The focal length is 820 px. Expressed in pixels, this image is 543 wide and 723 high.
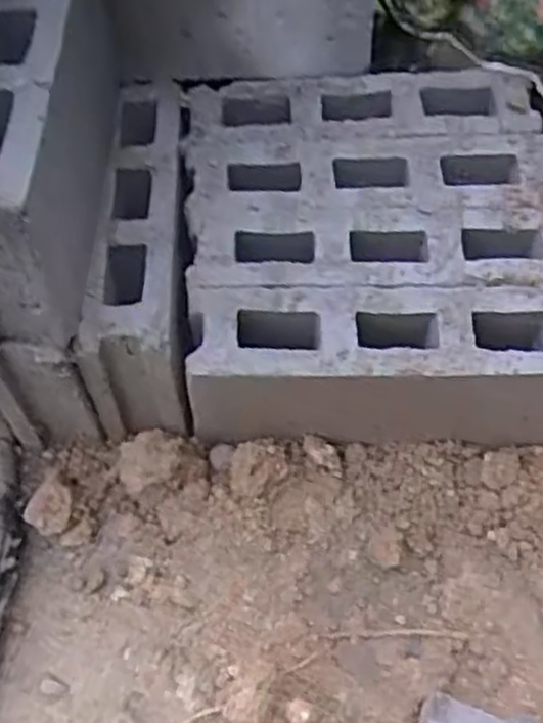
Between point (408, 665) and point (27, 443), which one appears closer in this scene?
point (408, 665)

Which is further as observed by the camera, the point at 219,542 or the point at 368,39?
the point at 368,39

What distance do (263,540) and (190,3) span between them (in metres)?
0.599

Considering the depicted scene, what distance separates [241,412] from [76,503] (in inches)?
8.44

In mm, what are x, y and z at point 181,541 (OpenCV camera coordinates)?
(-98, 196, 886)

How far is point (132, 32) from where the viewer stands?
92.4 cm

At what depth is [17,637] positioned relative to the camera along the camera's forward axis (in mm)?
853

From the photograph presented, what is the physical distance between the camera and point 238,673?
792 mm

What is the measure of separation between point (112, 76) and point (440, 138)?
377mm

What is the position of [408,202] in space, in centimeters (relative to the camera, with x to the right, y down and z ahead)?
(14.5, -16.9, 88.5)

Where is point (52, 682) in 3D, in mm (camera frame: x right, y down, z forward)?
(-224, 329, 825)

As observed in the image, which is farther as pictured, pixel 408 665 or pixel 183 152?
pixel 183 152

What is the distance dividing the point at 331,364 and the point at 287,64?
15.75 inches

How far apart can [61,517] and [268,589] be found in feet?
0.781

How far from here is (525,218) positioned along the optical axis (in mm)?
880

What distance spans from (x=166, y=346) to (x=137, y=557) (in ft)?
0.796

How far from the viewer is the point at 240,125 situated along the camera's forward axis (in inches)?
37.75

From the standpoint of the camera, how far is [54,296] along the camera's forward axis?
2.391ft

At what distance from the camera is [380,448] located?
0.943 m

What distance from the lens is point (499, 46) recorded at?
945 mm

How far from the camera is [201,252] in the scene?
2.837ft
